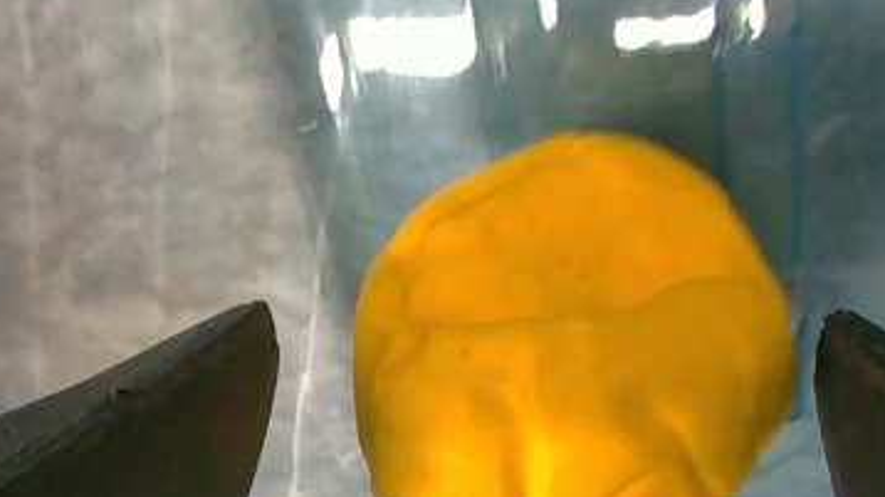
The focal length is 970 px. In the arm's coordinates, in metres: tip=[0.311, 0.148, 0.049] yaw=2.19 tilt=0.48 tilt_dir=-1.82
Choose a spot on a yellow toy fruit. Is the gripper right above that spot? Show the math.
Yellow toy fruit: pixel (579, 352)
Spot straight below the gripper: (538, 330)
Error right in the picture ~ 0.010 m
Error up in the picture ~ 0.005 m (measured in the arm's xy plane; from this camera angle, the point appears below the landing spot)
Picture right, in the arm's axes = (cos(yaw), sin(yaw)) = (cos(2.19), sin(2.19)) = (-0.580, 0.814)
Picture up, in the arm's axes = (-sin(yaw), cos(yaw)) = (-0.814, -0.580)
Move = error right * picture right + error up * picture up = 0.010 * (-0.580, 0.814) + 0.005 * (-0.814, -0.580) = (-0.010, 0.005) m
Goal = tip + move = (0.311, 0.148) + (-0.010, 0.005) = (0.301, 0.153) m
Distance to move = sqrt((-0.010)**2 + 0.005**2) = 0.011 m
Lined up (within 0.02 m)? 0.011 < 0.02, so yes
